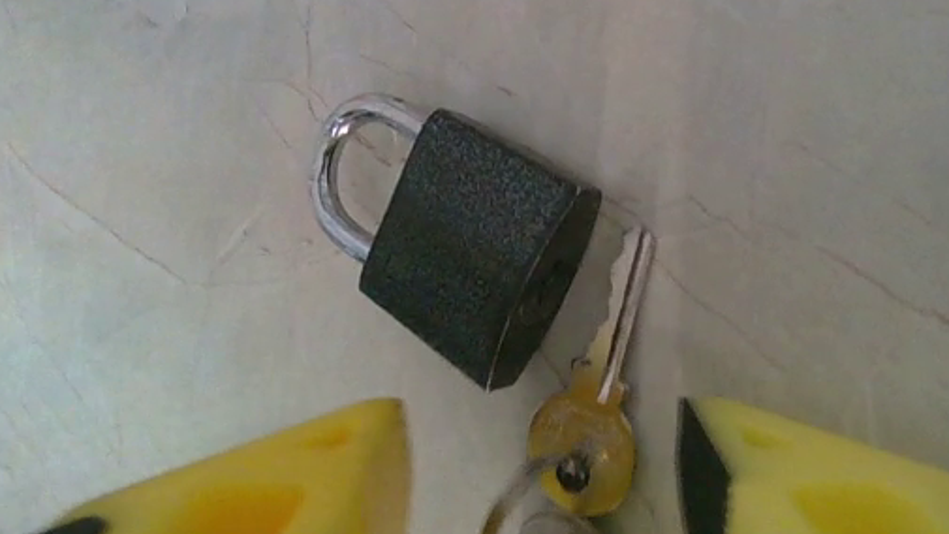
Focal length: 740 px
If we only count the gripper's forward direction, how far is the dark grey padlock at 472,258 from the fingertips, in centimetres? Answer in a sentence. The axial distance from the jaws to the dark grey padlock at 472,258 is 1.6 cm.
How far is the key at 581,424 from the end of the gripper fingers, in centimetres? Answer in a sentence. The separation between the fingertips and the key at 581,424 measures 1.0 cm.
